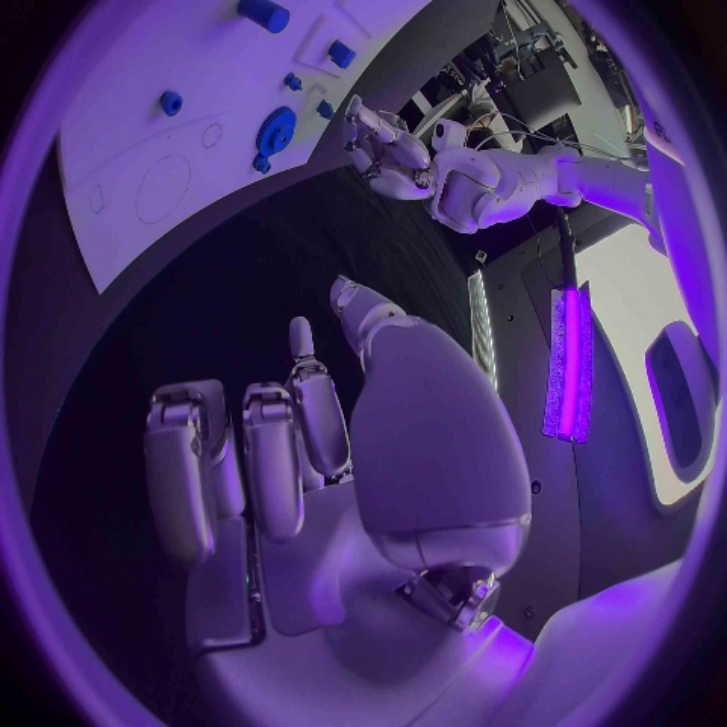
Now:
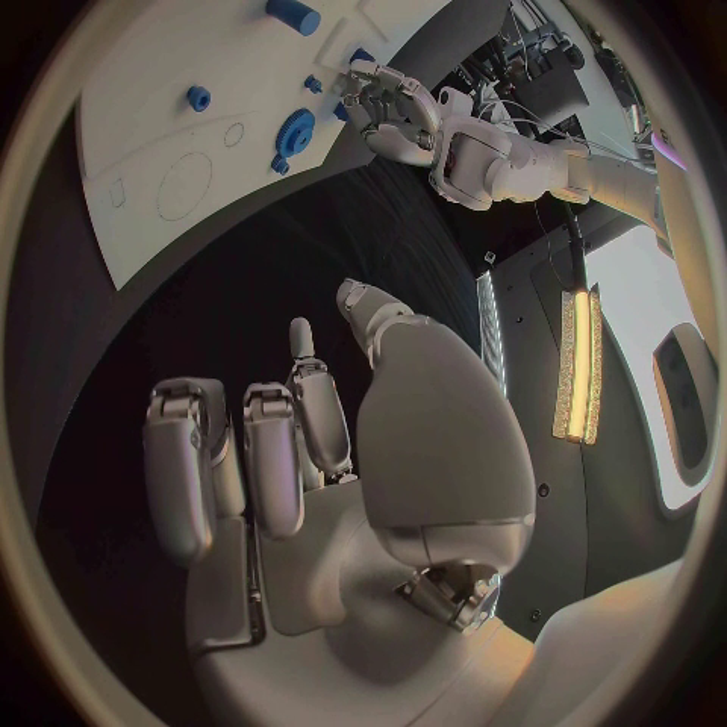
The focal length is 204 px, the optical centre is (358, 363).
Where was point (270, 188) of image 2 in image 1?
[252, 187]
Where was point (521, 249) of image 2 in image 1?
[512, 247]
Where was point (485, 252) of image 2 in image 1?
[476, 251]
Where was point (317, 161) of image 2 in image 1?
[301, 159]
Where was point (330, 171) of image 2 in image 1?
[316, 170]
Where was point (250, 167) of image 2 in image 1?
[230, 167]
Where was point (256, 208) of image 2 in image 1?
[239, 207]
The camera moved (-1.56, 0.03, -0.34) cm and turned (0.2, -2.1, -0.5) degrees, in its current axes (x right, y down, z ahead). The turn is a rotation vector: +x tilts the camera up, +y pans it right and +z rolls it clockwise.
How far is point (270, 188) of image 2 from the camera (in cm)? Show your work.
Same point in image 1: (252, 187)
Lens distortion: too large to triangulate
Estimated depth ≈ 27.1 cm
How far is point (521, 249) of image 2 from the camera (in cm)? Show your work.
Same point in image 1: (512, 247)
Lens distortion: too large to triangulate
Estimated depth ≈ 222.1 cm
